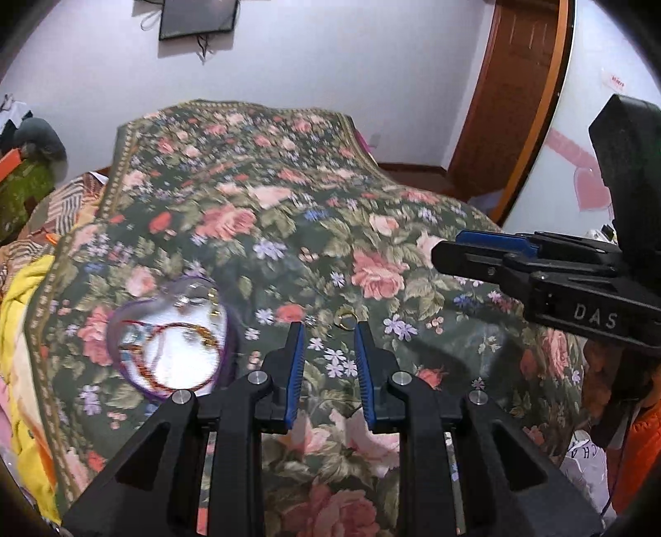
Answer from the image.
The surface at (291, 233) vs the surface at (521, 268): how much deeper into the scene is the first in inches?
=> about 6.1 inches
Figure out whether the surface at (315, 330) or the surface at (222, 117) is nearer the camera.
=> the surface at (315, 330)
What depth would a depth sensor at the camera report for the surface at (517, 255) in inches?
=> about 3.8 inches
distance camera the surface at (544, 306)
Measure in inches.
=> about 2.6 inches
